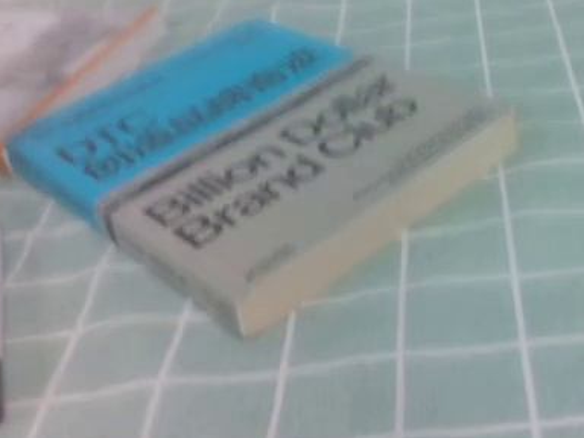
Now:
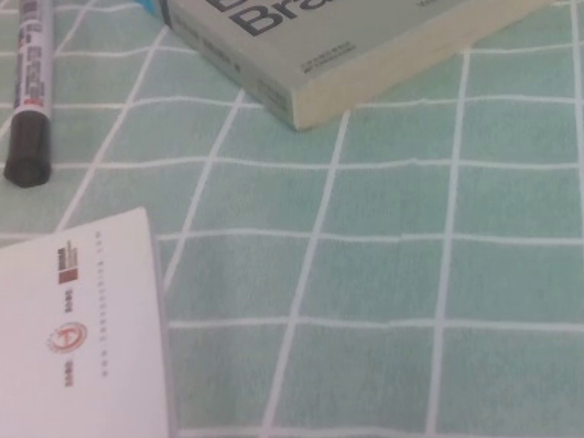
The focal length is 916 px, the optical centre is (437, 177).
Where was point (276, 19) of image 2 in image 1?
[217, 228]
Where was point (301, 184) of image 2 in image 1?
[251, 396]
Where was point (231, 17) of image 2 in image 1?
[175, 231]
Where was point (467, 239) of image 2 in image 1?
[418, 436]
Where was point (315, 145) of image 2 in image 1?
[263, 351]
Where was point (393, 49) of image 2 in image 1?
[331, 246]
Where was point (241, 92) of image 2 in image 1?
[187, 302]
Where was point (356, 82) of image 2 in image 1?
[299, 283]
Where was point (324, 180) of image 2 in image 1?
[274, 388]
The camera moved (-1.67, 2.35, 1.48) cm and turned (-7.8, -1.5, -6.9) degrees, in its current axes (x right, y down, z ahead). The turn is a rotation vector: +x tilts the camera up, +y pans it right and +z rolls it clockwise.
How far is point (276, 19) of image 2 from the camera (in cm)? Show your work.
Same point in image 1: (217, 228)
Lens distortion: small
Without the rotation = (217, 228) rotated by (7.8, 1.5, 6.9) degrees = (244, 78)
Parallax in y = 78 - 19 = 59 px
Pixels from centre = 78 - 177 = -99 px
Depth = (focal length * move down - pixels from centre * move ahead) / parallax = (916 * 2.35 - (-99) * 1.48) / 59 = (2152.6 - (-146.52)) / 59 = 2299.12 / 59 = 39.0 cm
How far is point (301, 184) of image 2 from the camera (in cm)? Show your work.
Same point in image 1: (251, 396)
Lens distortion: small
Without the rotation = (251, 396) rotated by (7.8, 1.5, 6.9) degrees = (263, 245)
Parallax in y = 245 - 184 = 61 px
Pixels from centre = 245 - 177 = 68 px
Depth = (focal length * move down - pixels from centre * move ahead) / parallax = (916 * 2.35 - 68 * 1.48) / 61 = (2152.6 - 100.64) / 61 = 2051.96 / 61 = 33.6 cm
